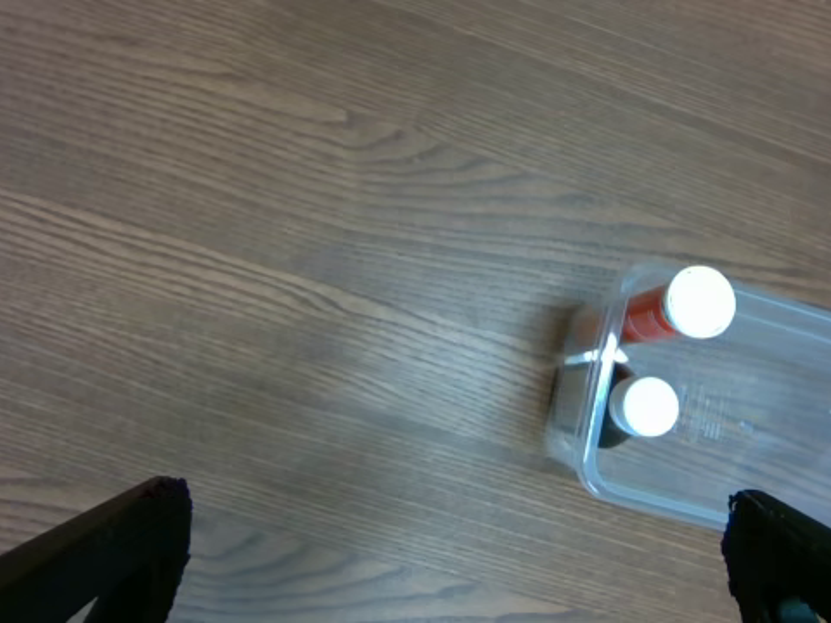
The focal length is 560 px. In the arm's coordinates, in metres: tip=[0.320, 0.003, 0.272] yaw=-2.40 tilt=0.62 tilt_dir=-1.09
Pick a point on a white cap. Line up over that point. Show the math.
White cap: at (702, 293)
Where the gripper would land: (376, 424)
Offset right in the image ~ 0.144 m
Offset up in the image ~ 0.068 m
Image right, in the arm's axes = (cos(yaw), sin(yaw)) = (cos(-2.40), sin(-2.40)) = (-0.737, -0.675)
Image up, in the arm's axes = (-sin(yaw), cos(yaw)) = (0.675, -0.737)
Move = offset right * image right + offset up * image up = 0.144 * (-0.737, -0.675) + 0.068 * (0.675, -0.737) = (-0.060, -0.147) m
Target = tip + move = (0.320, 0.003) + (-0.060, -0.147) = (0.260, -0.144) m
Length of the move = sqrt((-0.060)**2 + (-0.147)**2) = 0.159 m
Lined up before moving (within 0.02 m)? 0.159 >= 0.02, so no
